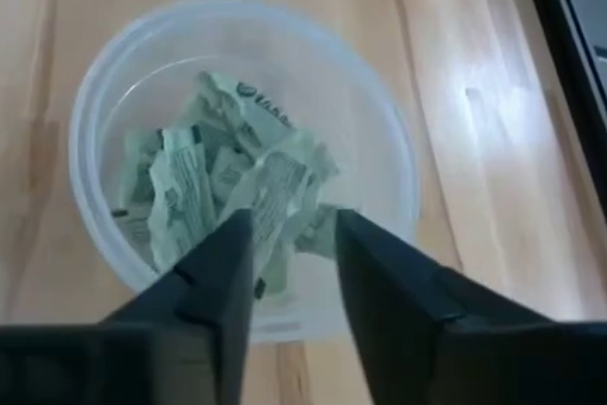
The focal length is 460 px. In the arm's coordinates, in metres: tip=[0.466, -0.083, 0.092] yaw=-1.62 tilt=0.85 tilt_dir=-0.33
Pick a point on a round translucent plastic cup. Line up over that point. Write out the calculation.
Round translucent plastic cup: pixel (240, 38)
Where the gripper would land: (257, 267)
Offset right in the picture: about -0.012 m
Offset up in the picture: about 0.074 m
Picture right, in the arm's axes = (cos(yaw), sin(yaw)) = (cos(-1.62), sin(-1.62)) = (-0.049, -0.999)
Picture up, in the arm's axes = (-sin(yaw), cos(yaw)) = (0.999, -0.049)
Move = offset right * picture right + offset up * picture up = -0.012 * (-0.049, -0.999) + 0.074 * (0.999, -0.049) = (0.075, 0.008) m
Goal = tip + move = (0.466, -0.083) + (0.075, 0.008) = (0.541, -0.075) m
Length of the move = sqrt(0.075^2 + 0.008^2) = 0.075 m
Lined up already (within 0.02 m)? 0.075 >= 0.02, so no
